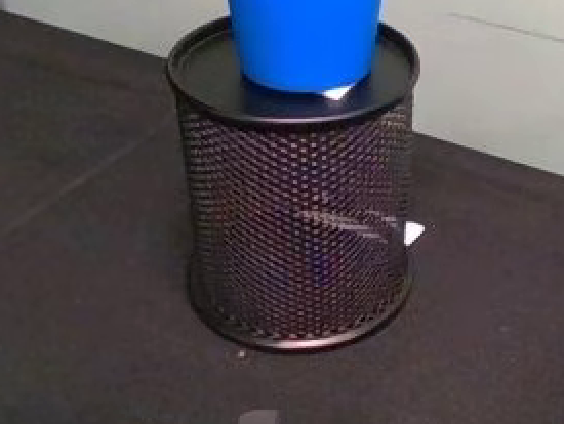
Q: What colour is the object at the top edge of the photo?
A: Bright blue
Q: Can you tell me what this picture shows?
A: A blue cup-like object sits on top of a black mesh cylinder that looks like an upturned pen holder, with small white pieces visible beneath the blue object and beside the mesh.
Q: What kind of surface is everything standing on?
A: It's a dark, matte surface with a pale wall or panel behind it.
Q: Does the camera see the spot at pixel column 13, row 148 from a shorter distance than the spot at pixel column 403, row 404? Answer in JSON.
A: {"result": false}
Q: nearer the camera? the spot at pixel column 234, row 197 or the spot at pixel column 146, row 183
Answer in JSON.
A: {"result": "spot at pixel column 234, row 197"}
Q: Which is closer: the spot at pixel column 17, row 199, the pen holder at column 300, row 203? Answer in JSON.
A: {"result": "pen holder at column 300, row 203"}
